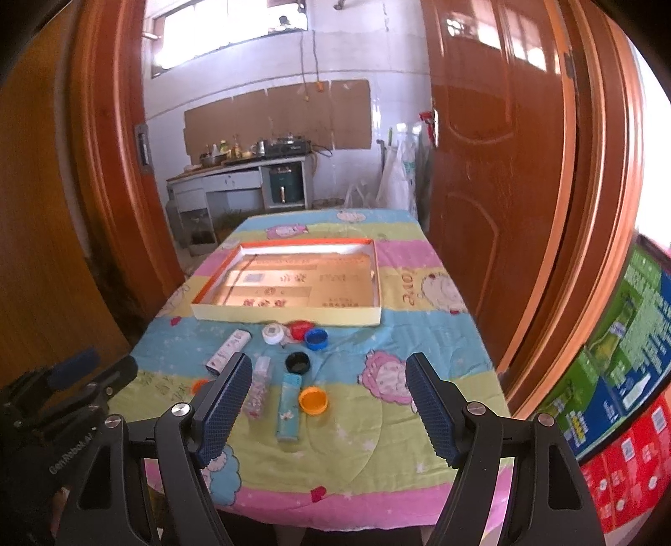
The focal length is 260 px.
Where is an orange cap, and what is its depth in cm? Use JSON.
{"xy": [313, 400], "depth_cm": 25.9}
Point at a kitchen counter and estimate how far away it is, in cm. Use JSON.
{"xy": [235, 172], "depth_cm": 169.8}
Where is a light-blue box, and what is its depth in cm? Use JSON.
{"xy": [288, 410], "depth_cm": 24.5}
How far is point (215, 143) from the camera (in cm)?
201.7
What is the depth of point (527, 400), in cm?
50.7
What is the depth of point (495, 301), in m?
0.665
